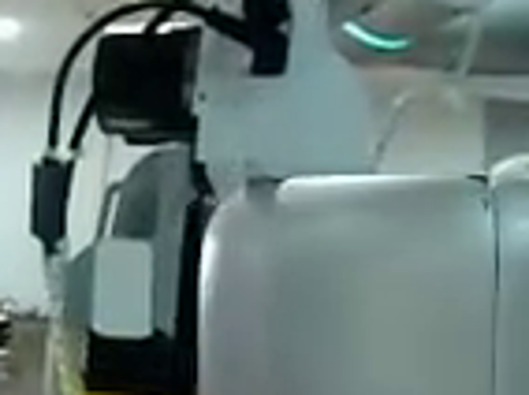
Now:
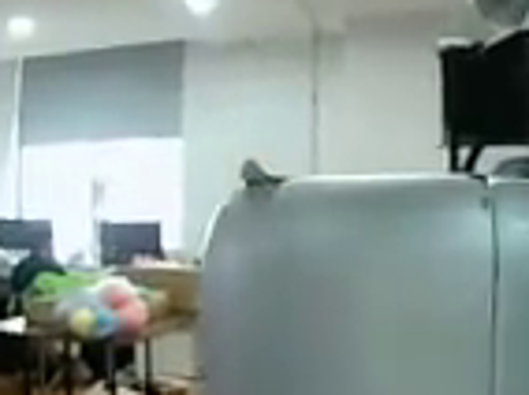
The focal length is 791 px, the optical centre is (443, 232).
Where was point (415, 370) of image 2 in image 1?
moved
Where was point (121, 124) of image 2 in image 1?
out of view
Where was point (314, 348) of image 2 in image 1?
moved
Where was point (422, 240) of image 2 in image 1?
moved
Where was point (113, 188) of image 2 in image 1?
out of view
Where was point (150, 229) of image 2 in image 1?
out of view
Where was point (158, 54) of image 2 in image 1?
out of view
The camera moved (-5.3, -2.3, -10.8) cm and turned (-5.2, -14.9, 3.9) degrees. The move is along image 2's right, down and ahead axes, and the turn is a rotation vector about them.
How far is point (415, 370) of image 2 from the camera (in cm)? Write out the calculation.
Match in image 1: it moved, so can't triangulate
Estimated depth ≈ 7.1 cm
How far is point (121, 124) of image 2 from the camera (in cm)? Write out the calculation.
Match in image 1: out of view, so can't triangulate
Estimated depth ≈ 508.7 cm
